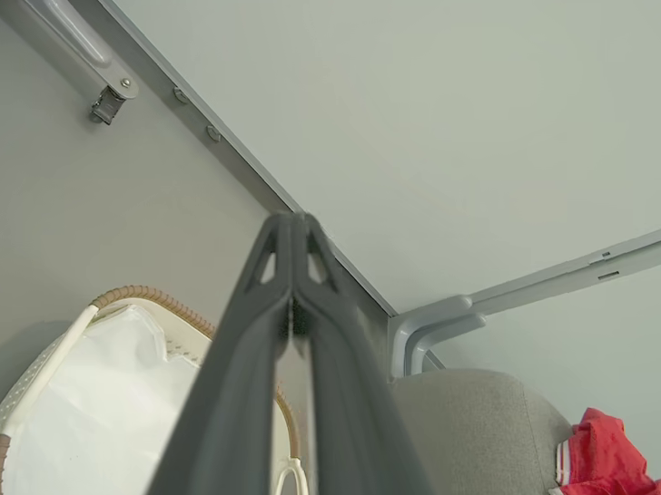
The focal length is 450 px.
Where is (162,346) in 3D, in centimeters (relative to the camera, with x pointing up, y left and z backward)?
(-11.4, 19.1, -48.8)

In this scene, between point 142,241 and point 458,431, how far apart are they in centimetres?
55.8

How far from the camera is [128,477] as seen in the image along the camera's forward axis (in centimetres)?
44.8

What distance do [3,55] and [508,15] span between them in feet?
2.364

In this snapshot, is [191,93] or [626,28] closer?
[626,28]

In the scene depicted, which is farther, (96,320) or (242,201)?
(242,201)

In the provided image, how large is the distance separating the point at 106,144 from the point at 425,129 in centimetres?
52.1

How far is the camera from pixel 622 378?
1096mm

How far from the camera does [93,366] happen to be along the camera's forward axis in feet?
1.488

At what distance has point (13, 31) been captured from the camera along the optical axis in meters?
0.587

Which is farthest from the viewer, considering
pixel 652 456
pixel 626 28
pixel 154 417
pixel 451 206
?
pixel 652 456

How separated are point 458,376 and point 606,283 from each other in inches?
15.20

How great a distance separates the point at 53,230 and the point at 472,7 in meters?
0.650

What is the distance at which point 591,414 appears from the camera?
68.1 cm

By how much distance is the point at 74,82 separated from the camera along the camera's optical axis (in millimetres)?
634

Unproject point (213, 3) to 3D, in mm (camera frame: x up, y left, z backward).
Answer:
(380, 177, -650)

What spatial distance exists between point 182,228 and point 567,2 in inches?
25.65

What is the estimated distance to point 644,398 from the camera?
1.130m

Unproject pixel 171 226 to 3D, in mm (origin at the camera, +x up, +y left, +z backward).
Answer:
(36, 260, -703)

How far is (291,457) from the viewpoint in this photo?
0.524 metres

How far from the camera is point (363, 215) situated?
2.885 feet

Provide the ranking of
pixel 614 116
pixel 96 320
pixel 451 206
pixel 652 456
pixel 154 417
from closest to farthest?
pixel 96 320 < pixel 154 417 < pixel 614 116 < pixel 451 206 < pixel 652 456

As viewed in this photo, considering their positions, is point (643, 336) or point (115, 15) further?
point (643, 336)
